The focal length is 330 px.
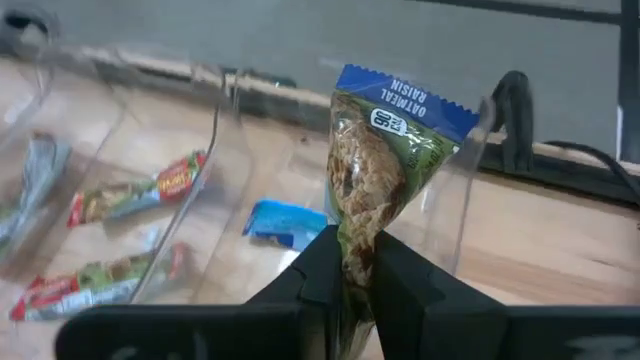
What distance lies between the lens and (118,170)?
331 millimetres

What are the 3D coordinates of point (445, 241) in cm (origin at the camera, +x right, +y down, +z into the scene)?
(10.5, 5.1, 27.2)

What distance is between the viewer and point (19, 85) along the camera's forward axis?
396 mm

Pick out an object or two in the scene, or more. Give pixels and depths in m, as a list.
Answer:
- oatmeal raisin bar (385, 171): 0.094 m

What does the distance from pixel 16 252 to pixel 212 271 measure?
0.184 meters

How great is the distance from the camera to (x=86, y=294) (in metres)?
0.259

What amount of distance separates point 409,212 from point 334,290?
0.746ft

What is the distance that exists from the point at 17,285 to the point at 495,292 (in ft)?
1.353

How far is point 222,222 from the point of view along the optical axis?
0.297 metres

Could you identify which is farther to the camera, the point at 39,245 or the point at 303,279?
the point at 39,245

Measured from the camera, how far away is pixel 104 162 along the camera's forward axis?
33.6 centimetres

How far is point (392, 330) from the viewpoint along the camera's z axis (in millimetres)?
77

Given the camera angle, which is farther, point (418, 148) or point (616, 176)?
point (616, 176)

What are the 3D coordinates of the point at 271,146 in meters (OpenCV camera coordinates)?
(-0.050, -0.035, 0.328)

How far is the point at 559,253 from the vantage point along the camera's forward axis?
0.260 meters

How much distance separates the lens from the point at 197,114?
351 millimetres

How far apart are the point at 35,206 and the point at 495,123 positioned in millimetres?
427

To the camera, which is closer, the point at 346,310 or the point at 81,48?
the point at 346,310
